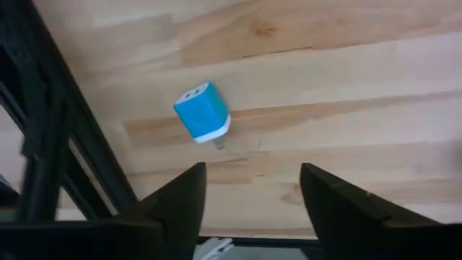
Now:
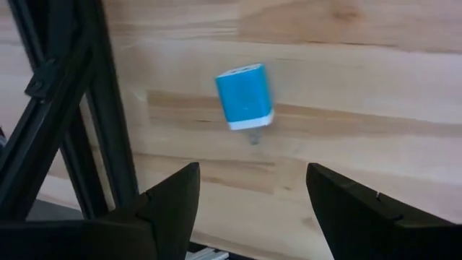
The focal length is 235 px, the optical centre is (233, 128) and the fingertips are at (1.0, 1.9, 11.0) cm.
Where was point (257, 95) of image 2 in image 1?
[212, 110]
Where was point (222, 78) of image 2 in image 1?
[179, 105]
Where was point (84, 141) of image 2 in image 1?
[81, 174]
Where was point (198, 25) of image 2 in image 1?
[149, 61]
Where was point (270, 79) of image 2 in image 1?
[220, 93]
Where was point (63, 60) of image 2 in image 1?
[44, 117]
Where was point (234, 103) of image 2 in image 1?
[194, 122]
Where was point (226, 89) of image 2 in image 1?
[184, 113]
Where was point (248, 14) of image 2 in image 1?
[187, 45]
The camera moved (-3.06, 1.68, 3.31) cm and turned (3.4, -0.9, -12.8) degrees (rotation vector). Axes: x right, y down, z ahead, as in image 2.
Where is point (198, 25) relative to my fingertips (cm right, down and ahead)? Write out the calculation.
Same point in image 1: (149, 61)
Lens distortion: small
Without the rotation = (149, 61) rotated by (-3.4, 0.9, 12.8) degrees = (169, 60)
Shift in y = 60 − 25 = 35 px
Pixels from centre = 60 − 128 = -68 px
Depth = (focal length × move down − pixels from centre × move ahead) / shift = (235 × 1.68 − (-68) × 3.31) / 35 = (394.8 − (-225.08)) / 35 = 619.88 / 35 = 17.7 cm
Right of the camera = (x − centre x) × depth / focal length = (198 − 233) × 17.7 / 235 = -2.6 cm
Down from the camera = (y − centre y) × depth / focal length = (25 − 128) × 17.7 / 235 = -7.8 cm
Offset = (right, down, depth) − fingertips = (-2.6, -7.8, 17.7) − (1.0, 1.9, 11.0) = (-3.6, -9.7, 6.7) cm
Would the fingertips close on that exact spot? no
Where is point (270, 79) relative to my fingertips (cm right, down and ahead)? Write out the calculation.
Same point in image 1: (220, 93)
Lens distortion: small
Without the rotation = (220, 93) rotated by (-3.4, 0.9, 12.8) degrees = (230, 105)
Shift in x = 230 − 270 = -40 px
Pixels from centre = 230 − 233 = -3 px
Depth = (focal length × move right − pixels from centre × move ahead) / shift = (235 × (-3.06) − (-3) × 3.31) / (-40) = (-719.1 − (-9.93)) / (-40) = -709.17 / (-40) = 17.7 cm
Right of the camera = (x − centre x) × depth / focal length = (270 − 233) × 17.7 / 235 = 2.8 cm
Down from the camera = (y − centre y) × depth / focal length = (79 − 128) × 17.7 / 235 = -3.7 cm
Offset = (right, down, depth) − fingertips = (2.8, -3.7, 17.7) − (1.0, 1.9, 11.0) = (1.8, -5.6, 6.7) cm
Would the fingertips close on that exact spot? no
